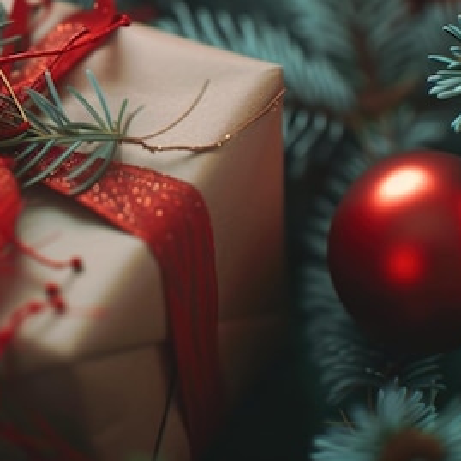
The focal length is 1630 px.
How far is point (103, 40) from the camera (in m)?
0.47
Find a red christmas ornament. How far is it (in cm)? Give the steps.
Position in the image: (425, 252)
Edge pixels: (413, 153), (437, 352)
Size in pixels = sqrt((437 - 413)^2 + (352 - 153)^2) = 200 px
True size ≈ 5.5 cm
Depth = focal length * true size / size in pixels = 1630 * 5.5 / 200 = 44.8 cm
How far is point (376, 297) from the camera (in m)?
0.45
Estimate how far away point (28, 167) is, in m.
0.43
